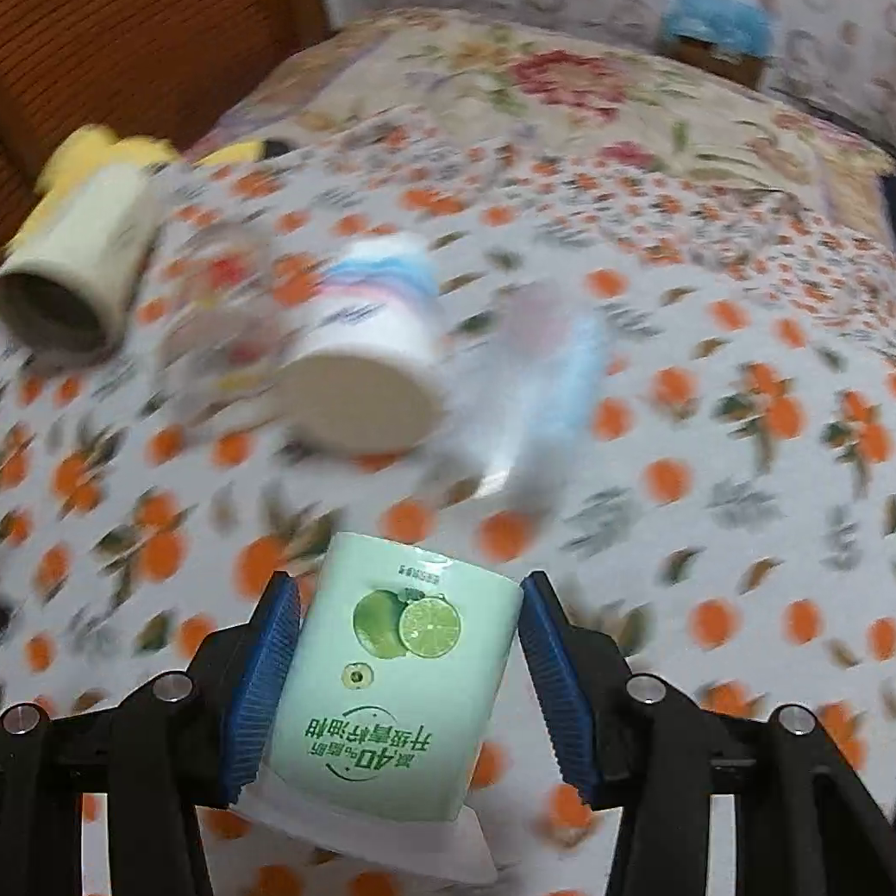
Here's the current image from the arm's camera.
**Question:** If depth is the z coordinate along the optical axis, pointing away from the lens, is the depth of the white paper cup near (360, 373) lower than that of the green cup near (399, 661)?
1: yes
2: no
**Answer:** 2

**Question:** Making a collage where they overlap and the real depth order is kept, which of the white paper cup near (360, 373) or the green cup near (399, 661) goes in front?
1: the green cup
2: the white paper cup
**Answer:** 1

